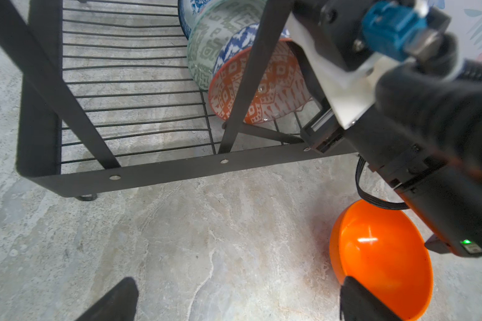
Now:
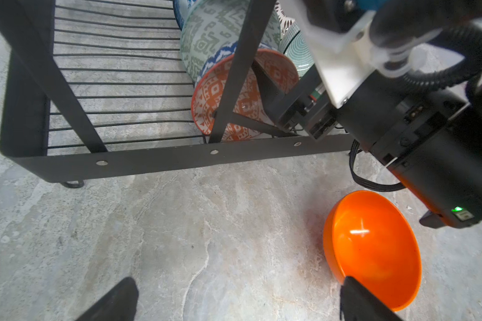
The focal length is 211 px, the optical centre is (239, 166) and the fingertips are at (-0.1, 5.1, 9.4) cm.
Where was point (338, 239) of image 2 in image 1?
[345, 247]
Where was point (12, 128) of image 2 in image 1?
[28, 147]
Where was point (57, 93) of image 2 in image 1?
[65, 109]
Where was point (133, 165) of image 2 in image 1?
[146, 178]
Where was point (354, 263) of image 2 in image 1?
[362, 272]
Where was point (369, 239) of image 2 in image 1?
[377, 247]
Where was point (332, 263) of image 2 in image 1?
[339, 274]
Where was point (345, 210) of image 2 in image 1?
[353, 218]
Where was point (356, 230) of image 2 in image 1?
[364, 238]
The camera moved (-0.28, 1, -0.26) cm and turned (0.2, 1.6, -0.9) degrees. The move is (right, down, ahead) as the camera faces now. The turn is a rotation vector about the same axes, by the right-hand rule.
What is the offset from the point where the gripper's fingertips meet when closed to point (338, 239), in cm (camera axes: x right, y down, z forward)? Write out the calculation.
Same point in image 1: (345, 247)
Lens distortion: small
Corrected for the turn = (345, 247) rotated by (-0.2, -1.6, 0.9) degrees = (337, 248)
Parallax in y = 248 - 239 = 9 px, too small to triangulate
Depth ≈ 25.1 cm
Right of the camera ≈ 11.9 cm
Down from the camera ≈ 8.1 cm
From the fingertips = (right, down, depth) - fingertips = (11.9, 8.1, 25.1) - (-0.1, 5.1, 9.4) = (12.0, 3.0, 15.7) cm
Between the fingers? no
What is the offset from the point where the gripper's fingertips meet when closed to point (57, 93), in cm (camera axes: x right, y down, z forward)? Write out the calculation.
Same point in image 1: (65, 109)
Lens distortion: small, but non-square pixels can throw off triangulation
Depth ≈ 11.0 cm
Right of the camera ≈ -9.5 cm
Down from the camera ≈ -3.6 cm
From the fingertips = (right, down, depth) - fingertips = (-9.5, -3.6, 11.0) - (-0.1, 5.1, 9.4) = (-9.4, -8.7, 1.6) cm
Between the fingers? no
